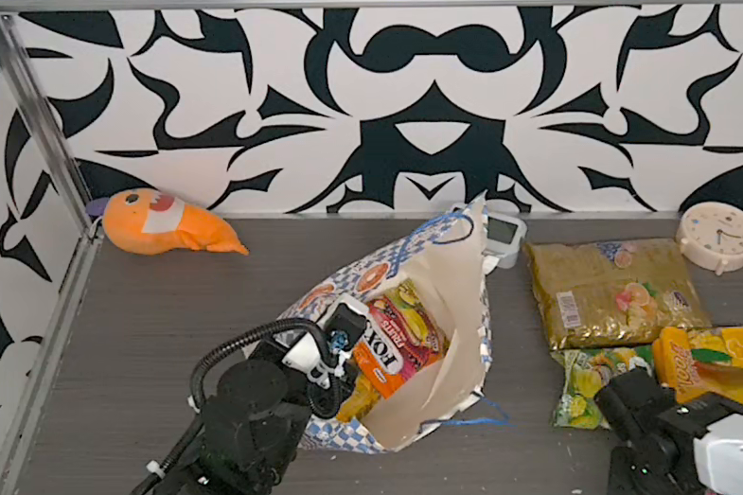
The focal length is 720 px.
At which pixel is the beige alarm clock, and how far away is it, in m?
(717, 237), 1.176 m
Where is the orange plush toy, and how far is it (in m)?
(134, 222), 1.118 m
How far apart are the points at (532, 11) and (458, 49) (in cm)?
11.7
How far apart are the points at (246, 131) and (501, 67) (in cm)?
41.3
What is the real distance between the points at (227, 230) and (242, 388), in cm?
61.3
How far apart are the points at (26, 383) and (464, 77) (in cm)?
80.8
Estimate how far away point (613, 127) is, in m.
1.16
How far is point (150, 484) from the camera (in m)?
0.61
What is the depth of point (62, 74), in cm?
105.9
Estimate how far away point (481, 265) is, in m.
0.84
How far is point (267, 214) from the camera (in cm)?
126.8
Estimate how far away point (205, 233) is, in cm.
116.3
